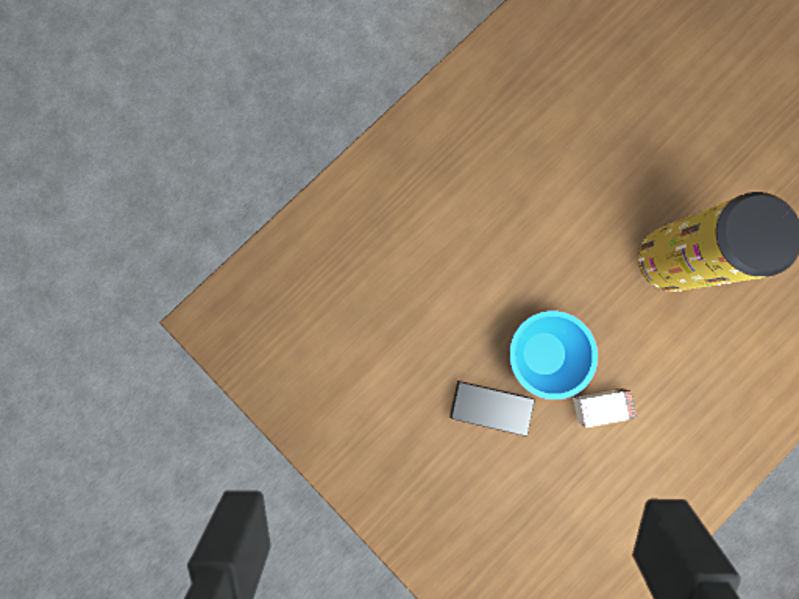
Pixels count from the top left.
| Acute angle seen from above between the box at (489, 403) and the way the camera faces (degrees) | 81 degrees |
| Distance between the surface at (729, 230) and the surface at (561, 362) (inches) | 7.1 in |
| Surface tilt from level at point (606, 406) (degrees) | 0 degrees |
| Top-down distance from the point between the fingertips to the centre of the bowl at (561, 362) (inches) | 5.3 in |
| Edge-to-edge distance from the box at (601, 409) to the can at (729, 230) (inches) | 4.2 in |
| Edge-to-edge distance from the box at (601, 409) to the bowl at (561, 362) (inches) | 0.6 in |
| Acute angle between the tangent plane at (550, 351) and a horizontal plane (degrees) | 0 degrees |
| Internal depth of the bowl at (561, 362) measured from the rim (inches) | 1.1 in |
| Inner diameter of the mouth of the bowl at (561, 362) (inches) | 2.8 in |
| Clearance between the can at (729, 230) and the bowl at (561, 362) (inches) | 3.5 in |
